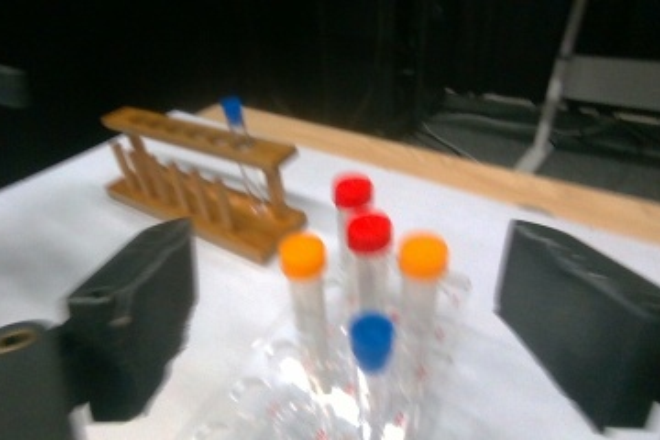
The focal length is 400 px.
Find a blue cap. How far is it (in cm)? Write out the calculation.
Pixel: (371, 338)
Opposite edges: (371, 310), (371, 373)
Size in pixels = 373 - 310 = 63 px
Actual size: about 2.3 cm
Distance from the camera = focal length * actual size / size in pixels = 400 * 2.3 / 63 = 14.6 cm
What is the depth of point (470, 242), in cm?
34.8
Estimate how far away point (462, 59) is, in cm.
204.0
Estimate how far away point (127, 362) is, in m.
0.063
